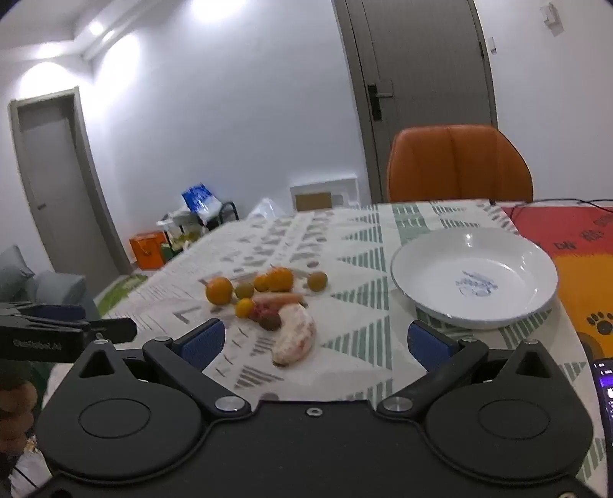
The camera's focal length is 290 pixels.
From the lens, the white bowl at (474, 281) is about 0.31 meters away.
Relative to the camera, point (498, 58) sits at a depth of 1.06 meters.
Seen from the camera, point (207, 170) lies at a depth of 1.99 meters.
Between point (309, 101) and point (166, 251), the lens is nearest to point (309, 101).
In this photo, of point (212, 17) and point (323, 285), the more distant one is point (212, 17).
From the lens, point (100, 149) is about 2.03 meters away.
